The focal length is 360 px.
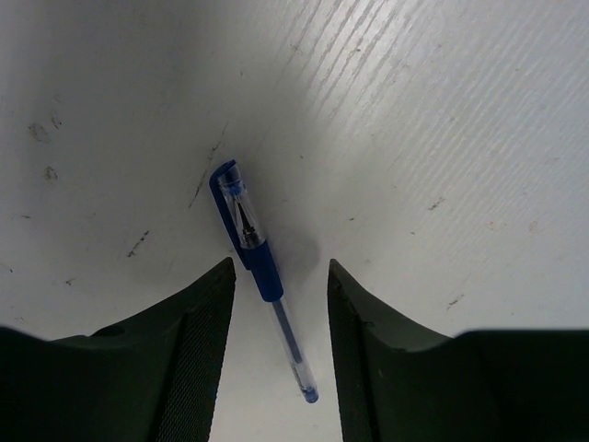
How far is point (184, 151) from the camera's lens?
0.130m

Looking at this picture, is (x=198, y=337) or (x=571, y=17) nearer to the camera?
(x=198, y=337)

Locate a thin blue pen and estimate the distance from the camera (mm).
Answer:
(246, 224), 143 mm

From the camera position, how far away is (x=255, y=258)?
0.490 feet

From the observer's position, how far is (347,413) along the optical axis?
0.278 ft

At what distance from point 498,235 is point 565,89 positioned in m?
0.064

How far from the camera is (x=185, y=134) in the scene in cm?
12.7

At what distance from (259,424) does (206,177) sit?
0.167m

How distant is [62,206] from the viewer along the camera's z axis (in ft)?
0.447

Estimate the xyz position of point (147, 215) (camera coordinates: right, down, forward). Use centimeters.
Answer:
(-5.8, -0.4, 14.2)

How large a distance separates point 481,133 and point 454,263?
6.3 centimetres

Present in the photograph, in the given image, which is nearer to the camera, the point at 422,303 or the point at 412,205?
the point at 412,205

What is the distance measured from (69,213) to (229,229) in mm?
62

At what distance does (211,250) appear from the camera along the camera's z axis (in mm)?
153

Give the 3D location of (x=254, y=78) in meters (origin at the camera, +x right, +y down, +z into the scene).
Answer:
(-0.013, -0.049, 0.119)

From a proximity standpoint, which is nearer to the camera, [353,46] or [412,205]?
[353,46]

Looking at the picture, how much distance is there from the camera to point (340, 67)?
0.120 meters

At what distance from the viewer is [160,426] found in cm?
7.1
